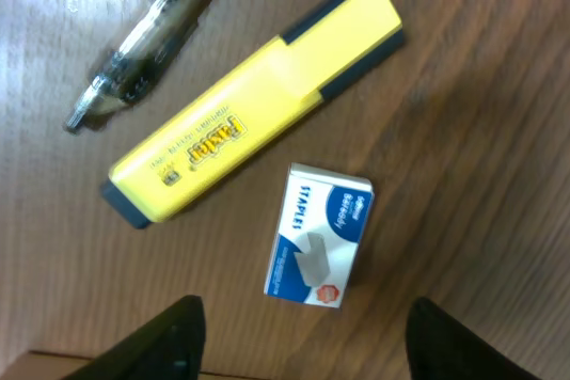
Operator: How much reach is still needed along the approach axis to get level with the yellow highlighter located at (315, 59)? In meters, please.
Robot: 0.044 m
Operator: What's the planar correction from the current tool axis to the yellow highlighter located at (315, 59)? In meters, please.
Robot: right 0.005 m, up 0.062 m
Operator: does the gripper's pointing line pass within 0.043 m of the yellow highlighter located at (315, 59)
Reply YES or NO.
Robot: NO
